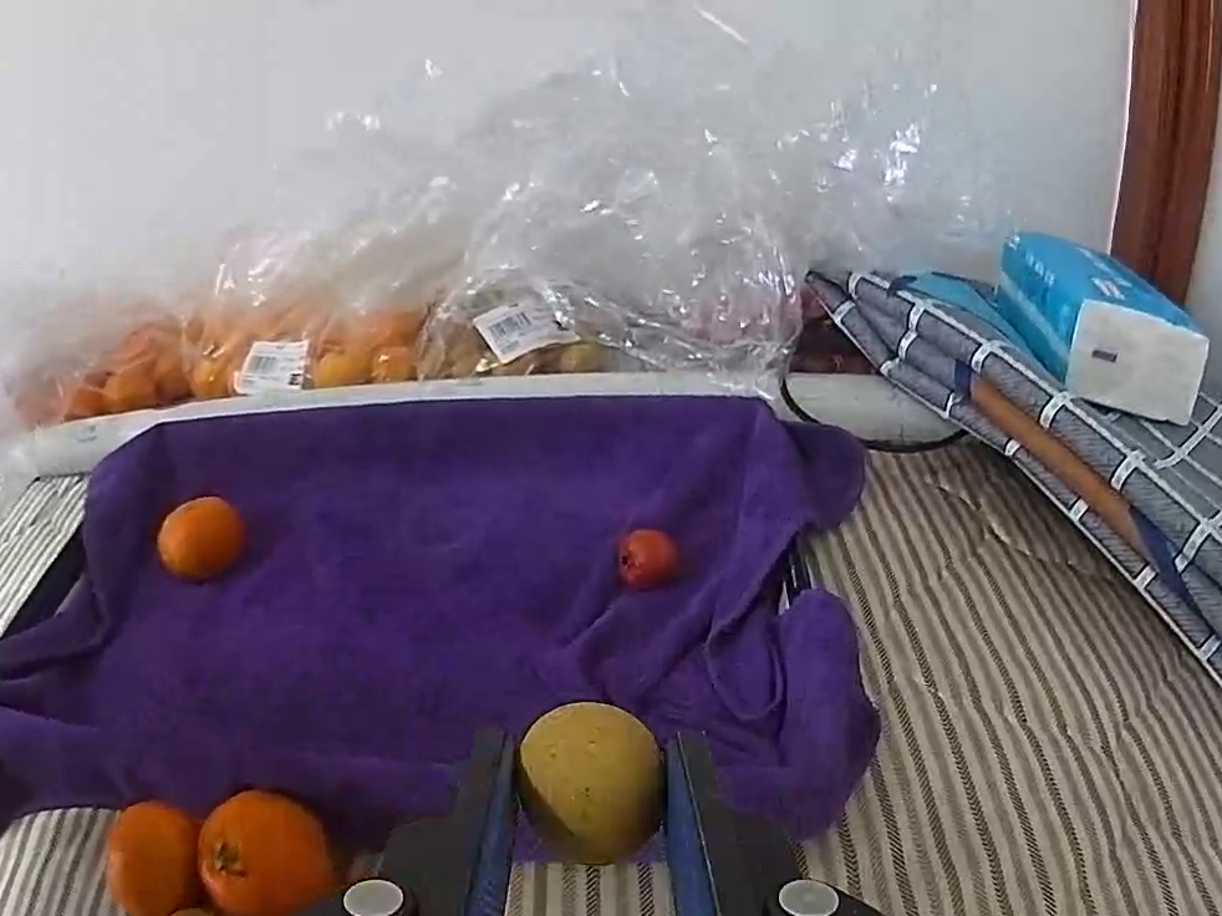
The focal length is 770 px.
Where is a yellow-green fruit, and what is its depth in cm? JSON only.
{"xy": [591, 769], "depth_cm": 10.7}
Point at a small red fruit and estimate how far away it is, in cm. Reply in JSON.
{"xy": [647, 556], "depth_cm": 29.1}
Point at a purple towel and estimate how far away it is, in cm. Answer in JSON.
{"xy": [426, 590], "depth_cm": 30.5}
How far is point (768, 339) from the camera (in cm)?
35.2
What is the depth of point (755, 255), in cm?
34.8
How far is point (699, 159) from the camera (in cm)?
35.1
